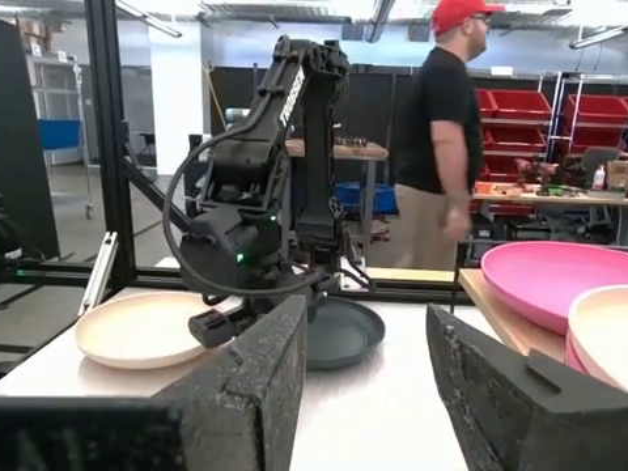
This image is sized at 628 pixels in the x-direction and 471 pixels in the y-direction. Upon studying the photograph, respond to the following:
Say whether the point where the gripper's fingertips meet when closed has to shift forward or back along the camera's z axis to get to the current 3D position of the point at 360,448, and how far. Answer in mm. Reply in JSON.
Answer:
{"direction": "forward", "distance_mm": 287}

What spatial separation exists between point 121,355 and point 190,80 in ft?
15.220

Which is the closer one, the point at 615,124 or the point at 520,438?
the point at 520,438

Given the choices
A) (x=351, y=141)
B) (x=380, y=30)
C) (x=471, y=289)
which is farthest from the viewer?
(x=380, y=30)

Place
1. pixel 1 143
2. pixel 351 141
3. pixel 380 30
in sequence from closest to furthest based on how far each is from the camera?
pixel 1 143 → pixel 351 141 → pixel 380 30

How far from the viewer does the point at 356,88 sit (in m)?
3.764

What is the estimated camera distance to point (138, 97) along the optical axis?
4.701 meters

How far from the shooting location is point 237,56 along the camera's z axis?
4.742 metres

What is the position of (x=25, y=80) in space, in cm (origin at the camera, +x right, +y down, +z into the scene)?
(-174.1, -93.6, 256.2)

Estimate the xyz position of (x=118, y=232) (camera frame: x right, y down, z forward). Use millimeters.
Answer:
(-326, -6, 710)

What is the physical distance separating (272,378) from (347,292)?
0.656 metres

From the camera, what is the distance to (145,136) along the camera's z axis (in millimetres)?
4769

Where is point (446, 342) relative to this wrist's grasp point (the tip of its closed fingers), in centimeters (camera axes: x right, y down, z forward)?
(1.6, 0.3, -2.0)

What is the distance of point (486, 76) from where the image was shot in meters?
3.586

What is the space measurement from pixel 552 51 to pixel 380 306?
465.1 cm

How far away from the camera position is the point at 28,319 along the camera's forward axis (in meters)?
2.204

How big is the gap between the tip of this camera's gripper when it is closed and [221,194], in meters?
0.325

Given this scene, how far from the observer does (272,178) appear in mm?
424

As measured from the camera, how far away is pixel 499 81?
3.604m

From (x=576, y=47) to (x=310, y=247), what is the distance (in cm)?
474.6

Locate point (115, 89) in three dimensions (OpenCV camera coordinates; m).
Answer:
(-0.305, -0.225, 0.655)

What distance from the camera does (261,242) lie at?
42.9 centimetres

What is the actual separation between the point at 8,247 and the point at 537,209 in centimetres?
315.9

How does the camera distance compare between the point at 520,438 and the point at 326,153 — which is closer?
the point at 520,438

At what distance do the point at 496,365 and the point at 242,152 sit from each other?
38.0cm

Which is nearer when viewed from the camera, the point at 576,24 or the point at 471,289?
the point at 471,289

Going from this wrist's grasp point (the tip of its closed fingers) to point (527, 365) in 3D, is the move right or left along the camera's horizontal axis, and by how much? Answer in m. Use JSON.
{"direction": "right", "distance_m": 0.023}
